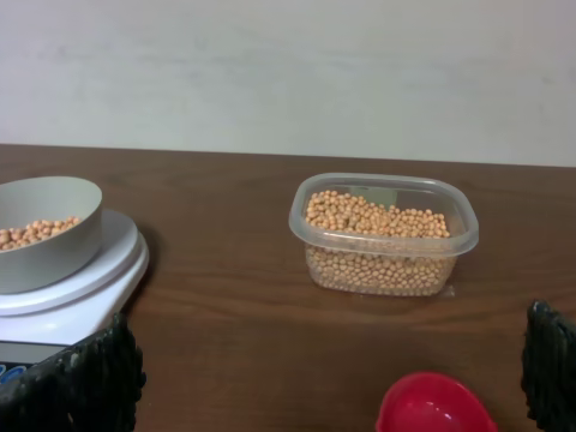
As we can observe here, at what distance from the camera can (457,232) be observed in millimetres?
335

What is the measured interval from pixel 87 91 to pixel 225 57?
22.5 cm

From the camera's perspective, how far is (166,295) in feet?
1.193

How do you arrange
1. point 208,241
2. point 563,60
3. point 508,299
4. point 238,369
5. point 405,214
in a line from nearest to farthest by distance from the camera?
point 238,369
point 508,299
point 405,214
point 208,241
point 563,60

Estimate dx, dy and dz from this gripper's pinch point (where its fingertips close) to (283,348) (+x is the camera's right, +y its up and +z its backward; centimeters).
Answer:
(-1.1, -6.9, -21.2)

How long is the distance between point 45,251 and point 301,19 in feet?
1.373

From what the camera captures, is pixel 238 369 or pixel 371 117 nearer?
pixel 238 369

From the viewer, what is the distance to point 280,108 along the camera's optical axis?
59.2 cm

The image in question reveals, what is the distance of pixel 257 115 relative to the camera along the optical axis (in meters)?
0.603

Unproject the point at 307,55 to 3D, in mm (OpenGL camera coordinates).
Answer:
(29, 227, -548)

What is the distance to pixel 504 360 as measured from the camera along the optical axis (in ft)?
0.932

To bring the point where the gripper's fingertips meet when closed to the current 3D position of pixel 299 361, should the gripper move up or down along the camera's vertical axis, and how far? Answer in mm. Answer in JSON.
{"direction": "down", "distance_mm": 76}

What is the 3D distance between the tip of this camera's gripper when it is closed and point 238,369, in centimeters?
21.8

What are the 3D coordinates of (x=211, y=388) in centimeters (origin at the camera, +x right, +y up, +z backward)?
(-5.3, -12.2, -28.0)

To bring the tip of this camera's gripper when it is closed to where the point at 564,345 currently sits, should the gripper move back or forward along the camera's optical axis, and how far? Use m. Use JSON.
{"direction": "back", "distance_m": 0.023}

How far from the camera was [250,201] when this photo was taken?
50.7 cm

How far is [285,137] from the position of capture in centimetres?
61.6

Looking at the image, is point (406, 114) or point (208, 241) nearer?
point (208, 241)

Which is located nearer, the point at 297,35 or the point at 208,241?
the point at 208,241

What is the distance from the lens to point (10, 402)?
0.069 m

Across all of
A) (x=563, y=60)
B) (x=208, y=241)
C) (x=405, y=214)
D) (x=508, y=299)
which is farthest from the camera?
(x=563, y=60)

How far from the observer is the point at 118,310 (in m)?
0.333

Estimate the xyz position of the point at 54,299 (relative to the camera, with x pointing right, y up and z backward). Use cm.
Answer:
(-17.6, -6.3, -31.0)

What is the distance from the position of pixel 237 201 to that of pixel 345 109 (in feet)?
0.718

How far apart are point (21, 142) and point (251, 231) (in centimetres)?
47.9

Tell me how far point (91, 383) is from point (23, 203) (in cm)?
35.3

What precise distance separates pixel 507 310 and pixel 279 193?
303 mm
